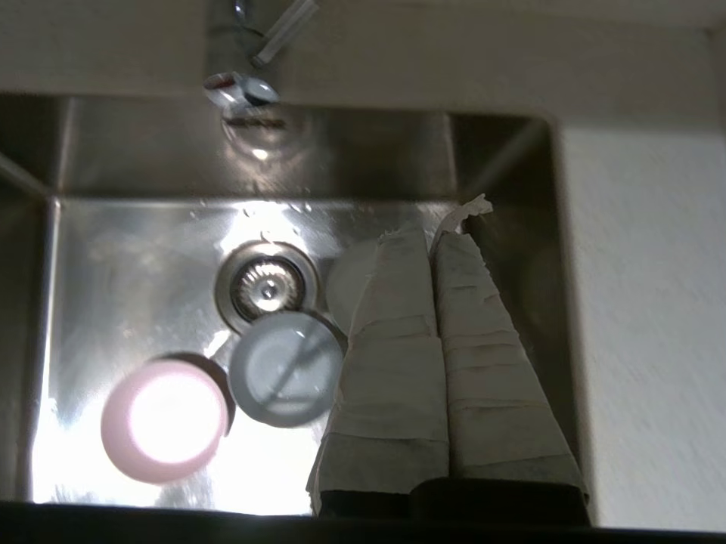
estimated 3D distance, the pale pink bowl at pixel 163,414 to the drain strainer at pixel 268,278	7 inches
the pale pink bowl at pixel 163,414 span across	5 inches
